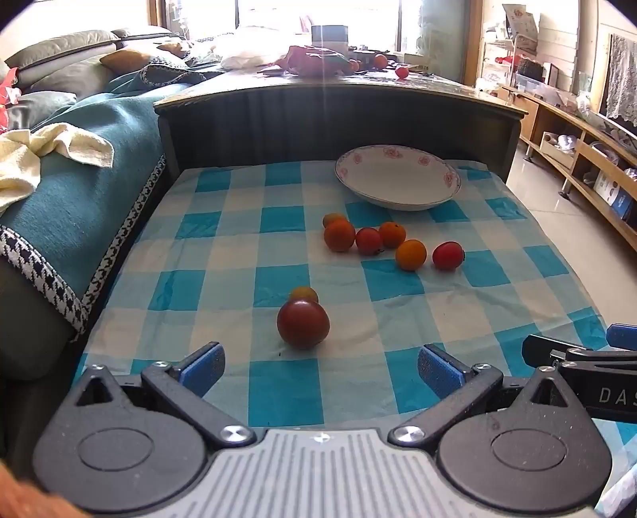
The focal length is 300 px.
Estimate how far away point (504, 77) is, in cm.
140.6
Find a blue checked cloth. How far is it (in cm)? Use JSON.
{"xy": [238, 255], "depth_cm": 31.2}
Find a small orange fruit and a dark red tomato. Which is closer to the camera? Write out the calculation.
Small orange fruit: pixel (304, 294), depth: about 24.7 cm
Dark red tomato: pixel (303, 325), depth: about 21.4 cm
Comparison: 21.4 < 24.7
Answer: dark red tomato
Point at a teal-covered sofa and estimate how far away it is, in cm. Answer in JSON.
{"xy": [80, 187], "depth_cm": 22.5}
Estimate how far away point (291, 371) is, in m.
0.22
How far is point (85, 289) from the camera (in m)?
0.23
